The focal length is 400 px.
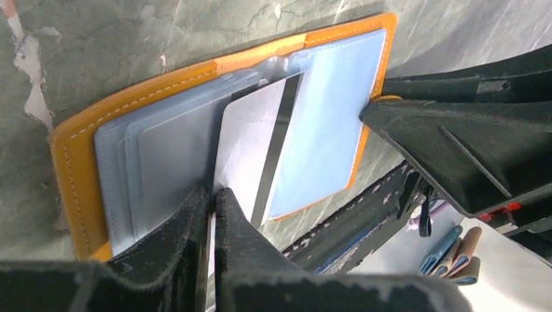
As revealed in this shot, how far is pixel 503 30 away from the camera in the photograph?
1.136 ft

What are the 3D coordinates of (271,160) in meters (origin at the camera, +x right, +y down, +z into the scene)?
(-0.002, 0.002, 0.174)

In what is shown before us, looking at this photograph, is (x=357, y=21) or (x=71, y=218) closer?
(x=71, y=218)

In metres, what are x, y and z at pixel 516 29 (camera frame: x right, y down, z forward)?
(0.209, -0.112, 0.373)

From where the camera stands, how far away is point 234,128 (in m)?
0.143

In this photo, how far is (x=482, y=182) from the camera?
0.218 metres

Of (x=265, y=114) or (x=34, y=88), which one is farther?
(x=265, y=114)

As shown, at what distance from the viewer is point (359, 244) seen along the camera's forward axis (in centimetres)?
36.7

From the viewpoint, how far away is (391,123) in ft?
0.671

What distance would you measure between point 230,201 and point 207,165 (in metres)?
0.026

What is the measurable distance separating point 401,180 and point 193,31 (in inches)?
11.36

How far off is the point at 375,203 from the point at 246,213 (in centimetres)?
19.6

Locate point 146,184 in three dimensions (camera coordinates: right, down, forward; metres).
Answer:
(-0.042, 0.009, 0.127)

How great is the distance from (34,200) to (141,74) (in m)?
0.048

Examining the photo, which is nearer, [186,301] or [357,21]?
[186,301]

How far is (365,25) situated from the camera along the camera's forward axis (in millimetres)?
179

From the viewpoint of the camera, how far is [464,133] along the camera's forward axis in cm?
20.0

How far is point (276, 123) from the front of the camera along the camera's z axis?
0.162 meters

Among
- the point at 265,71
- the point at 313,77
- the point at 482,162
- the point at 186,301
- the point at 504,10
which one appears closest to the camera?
the point at 186,301

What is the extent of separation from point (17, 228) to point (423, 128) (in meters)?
0.177

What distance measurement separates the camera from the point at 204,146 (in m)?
0.138

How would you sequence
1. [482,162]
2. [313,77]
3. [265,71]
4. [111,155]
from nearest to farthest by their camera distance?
1. [111,155]
2. [265,71]
3. [313,77]
4. [482,162]

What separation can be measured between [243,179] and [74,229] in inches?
2.68
